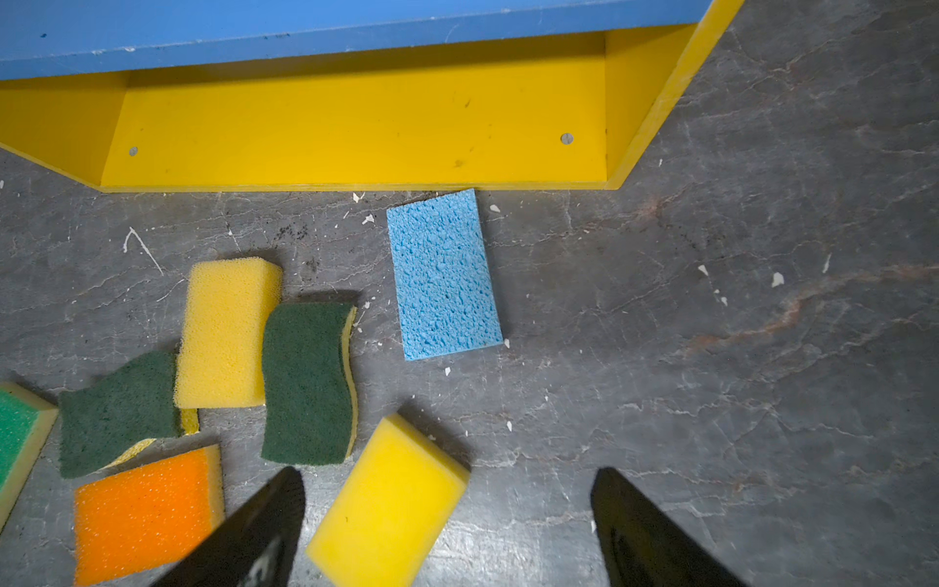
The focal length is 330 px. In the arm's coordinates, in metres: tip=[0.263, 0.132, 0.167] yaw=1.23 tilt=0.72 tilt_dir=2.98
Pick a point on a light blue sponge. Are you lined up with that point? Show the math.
Light blue sponge: pixel (448, 314)
Going straight down, the gripper lands at: (479, 417)
Offset right in the image ~ -0.021 m
Offset up in the image ~ 0.072 m
Image right, in the arm's axes = (cos(yaw), sin(yaw)) = (cos(1.23), sin(1.23)) = (0.334, 0.942)
Image up, in the arm's axes = (-sin(yaw), cos(yaw)) = (-0.942, 0.334)
Move = offset right * image right + offset up * image up = -0.021 * (0.334, 0.942) + 0.072 * (-0.942, 0.334) = (-0.075, 0.004) m
New position = tip + move = (0.263, 0.132) + (-0.075, 0.004) = (0.188, 0.136) m
Distance to move = sqrt((-0.075)**2 + 0.004**2) = 0.075 m
Lined up (within 0.02 m)? 0.075 >= 0.02, so no
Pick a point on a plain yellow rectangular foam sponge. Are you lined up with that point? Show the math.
Plain yellow rectangular foam sponge: pixel (376, 534)
Going straight down, the gripper lands at: (479, 417)
Offset right in the image ~ -0.068 m
Offset up in the image ~ -0.066 m
Image right, in the arm's axes = (cos(yaw), sin(yaw)) = (cos(1.23), sin(1.23)) = (0.334, 0.942)
Image up, in the arm's axes = (-sin(yaw), cos(yaw)) = (-0.942, 0.334)
Move = offset right * image right + offset up * image up = -0.068 * (0.334, 0.942) + (-0.066) * (-0.942, 0.334) = (0.039, -0.086) m
New position = tip + move = (0.263, 0.132) + (0.039, -0.086) = (0.302, 0.046) m
Distance to move = sqrt(0.039**2 + (-0.086)**2) = 0.094 m
Lined up (within 0.02 m)? 0.094 >= 0.02, so no
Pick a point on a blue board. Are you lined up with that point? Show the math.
Blue board: pixel (60, 37)
Going straight down, the gripper lands at: (479, 417)
Offset right in the image ~ -0.217 m
Offset up in the image ~ 0.202 m
Image right, in the arm's axes = (cos(yaw), sin(yaw)) = (cos(1.23), sin(1.23)) = (0.334, 0.942)
Image up, in the arm's axes = (-sin(yaw), cos(yaw)) = (-0.942, 0.334)
Move = offset right * image right + offset up * image up = -0.217 * (0.334, 0.942) + 0.202 * (-0.942, 0.334) = (-0.263, -0.137) m
New position = tip + move = (0.263, 0.132) + (-0.263, -0.137) = (0.000, -0.005) m
Distance to move = sqrt((-0.263)**2 + (-0.137)**2) = 0.297 m
Lined up (within 0.02 m)? 0.297 >= 0.02, so no
